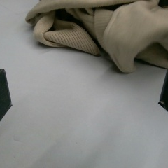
[request] What's the z-distance of the sweater located at (125, 31) from the camera? Use meters. Answer in JSON.
[reply] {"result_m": 0.195}
[request] Please identify which of the spot at (46, 99) and the spot at (76, 64) is nearest the camera. Answer in JSON.
[reply] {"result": "spot at (46, 99)"}
[request] Depth of the spot at (115, 63) minus depth of the spot at (62, 136)? Use meters. Answer in JSON.
[reply] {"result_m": 0.111}
[request] So how far away from us is the spot at (49, 11) in this picture? Use meters. Answer in JSON.
[reply] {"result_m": 0.236}
[request] At what distance from the camera does the spot at (32, 71) appear? Use meters. Answer in JSON.
[reply] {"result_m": 0.185}
[request] What's the depth of the spot at (118, 105) in this frame? Use meters. Answer in JSON.
[reply] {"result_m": 0.180}
